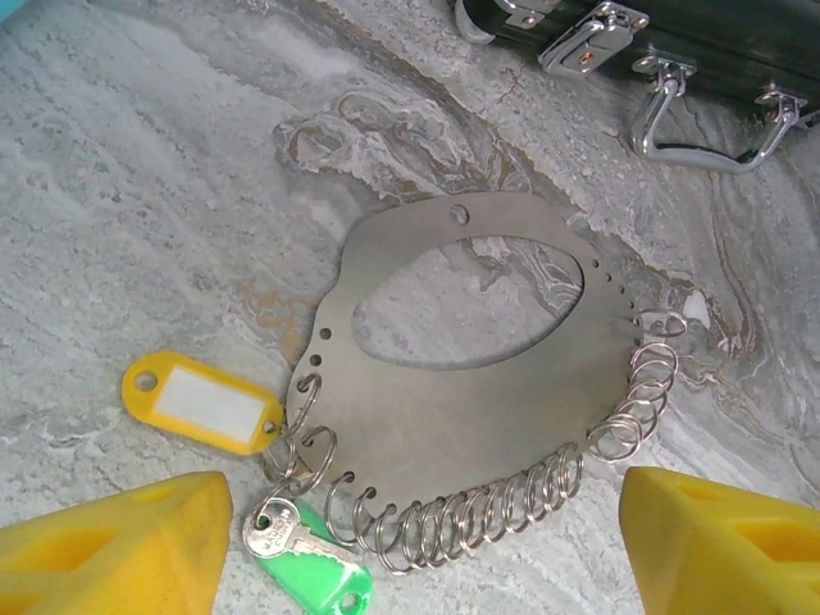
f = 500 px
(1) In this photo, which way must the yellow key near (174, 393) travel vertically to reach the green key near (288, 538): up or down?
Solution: down
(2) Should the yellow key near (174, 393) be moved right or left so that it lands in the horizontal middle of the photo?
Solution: right
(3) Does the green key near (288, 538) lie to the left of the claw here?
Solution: Yes
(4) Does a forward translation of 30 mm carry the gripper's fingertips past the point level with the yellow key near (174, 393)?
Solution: No
